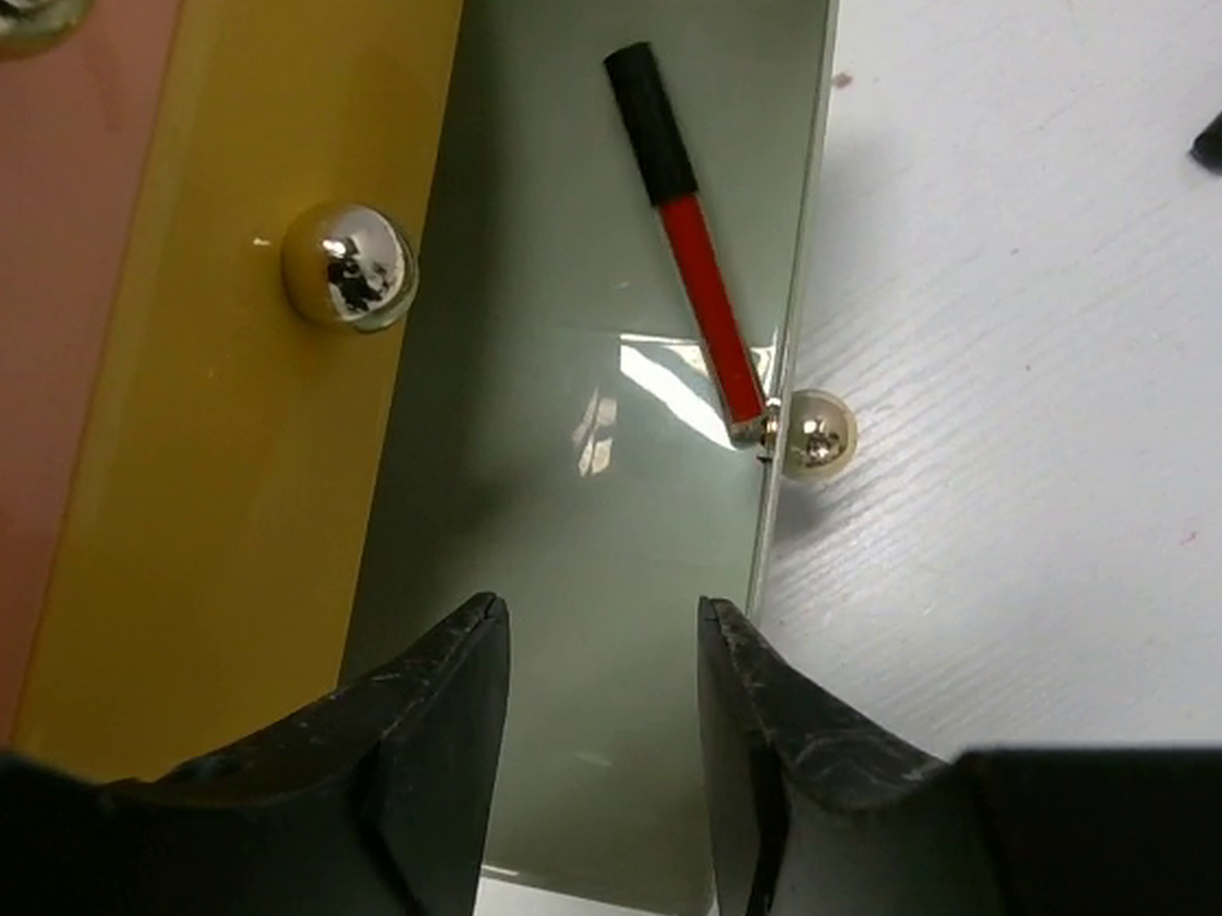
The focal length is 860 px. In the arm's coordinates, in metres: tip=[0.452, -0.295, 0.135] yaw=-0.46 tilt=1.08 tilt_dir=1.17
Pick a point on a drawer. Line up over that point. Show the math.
Drawer: at (197, 604)
Going straight down, the gripper lands at: (662, 647)
Offset right in the image ≈ -0.059 m
Offset up in the image ≈ 0.001 m
Image right, in the arm's axes = (cos(yaw), sin(yaw)) = (cos(-0.46), sin(-0.46)) = (0.896, -0.444)
Image up, in the arm's axes = (-sin(yaw), cos(yaw)) = (0.444, 0.896)
Move = offset right * image right + offset up * image up = -0.059 * (0.896, -0.444) + 0.001 * (0.444, 0.896) = (-0.052, 0.027) m
Goal = tip + move = (0.452, -0.295) + (-0.052, 0.027) = (0.400, -0.268) m
Length of the move = sqrt((-0.052)^2 + 0.027^2) = 0.059 m
Lined up before the move (within 0.02 m)? 0.059 >= 0.02, so no
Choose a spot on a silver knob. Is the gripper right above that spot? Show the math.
Silver knob: at (818, 444)
Going straight down, the gripper lands at: (662, 647)
Offset right in the image ≈ 0.044 m
Offset up in the image ≈ 0.045 m
Image right, in the arm's axes = (cos(yaw), sin(yaw)) = (cos(-0.46), sin(-0.46)) = (0.896, -0.444)
Image up, in the arm's axes = (-sin(yaw), cos(yaw)) = (0.444, 0.896)
Move = offset right * image right + offset up * image up = 0.044 * (0.896, -0.444) + 0.045 * (0.444, 0.896) = (0.059, 0.021) m
Goal = tip + move = (0.452, -0.295) + (0.059, 0.021) = (0.511, -0.274) m
Length of the move = sqrt(0.059^2 + 0.021^2) = 0.063 m
Lined up (within 0.02 m)? 0.063 >= 0.02, so no
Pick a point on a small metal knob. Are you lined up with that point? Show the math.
Small metal knob: at (348, 259)
Going straight down, the gripper lands at: (662, 647)
Offset right in the image ≈ -0.040 m
Offset up in the image ≈ 0.058 m
Image right, in the arm's axes = (cos(yaw), sin(yaw)) = (cos(-0.46), sin(-0.46)) = (0.896, -0.444)
Image up, in the arm's axes = (-sin(yaw), cos(yaw)) = (0.444, 0.896)
Move = offset right * image right + offset up * image up = -0.040 * (0.896, -0.444) + 0.058 * (0.444, 0.896) = (-0.010, 0.070) m
Goal = tip + move = (0.452, -0.295) + (-0.010, 0.070) = (0.442, -0.225) m
Length of the move = sqrt((-0.010)^2 + 0.070^2) = 0.071 m
Lined up (within 0.02 m)? 0.071 >= 0.02, so no
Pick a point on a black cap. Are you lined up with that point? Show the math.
Black cap: at (635, 75)
Going straight down, the gripper lands at: (662, 647)
Offset right in the image ≈ 0.003 m
Offset up in the image ≈ 0.130 m
Image right, in the arm's axes = (cos(yaw), sin(yaw)) = (cos(-0.46), sin(-0.46)) = (0.896, -0.444)
Image up, in the arm's axes = (-sin(yaw), cos(yaw)) = (0.444, 0.896)
Move = offset right * image right + offset up * image up = 0.003 * (0.896, -0.444) + 0.130 * (0.444, 0.896) = (0.060, 0.115) m
Goal = tip + move = (0.452, -0.295) + (0.060, 0.115) = (0.512, -0.180) m
Length of the move = sqrt(0.060^2 + 0.115^2) = 0.130 m
Lined up (within 0.02 m)? 0.130 >= 0.02, so no
